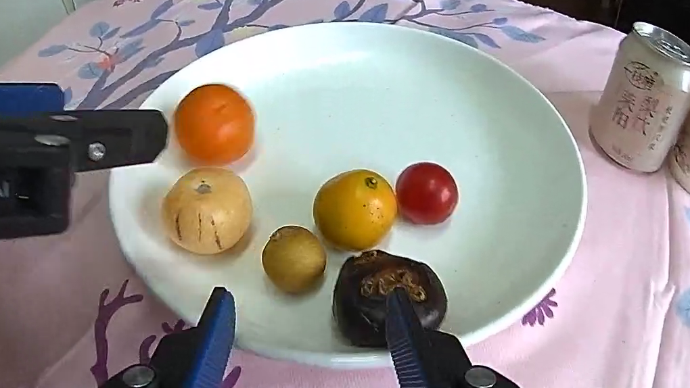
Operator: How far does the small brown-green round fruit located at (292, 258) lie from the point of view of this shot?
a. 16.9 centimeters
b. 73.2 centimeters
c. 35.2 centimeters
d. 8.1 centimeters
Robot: a.
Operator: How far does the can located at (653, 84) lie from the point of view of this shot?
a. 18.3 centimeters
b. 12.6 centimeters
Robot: a.
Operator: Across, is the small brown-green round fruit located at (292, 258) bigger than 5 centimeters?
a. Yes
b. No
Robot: b.
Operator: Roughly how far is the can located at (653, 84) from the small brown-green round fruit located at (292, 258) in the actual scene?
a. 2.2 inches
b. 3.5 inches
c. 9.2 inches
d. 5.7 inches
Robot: c.
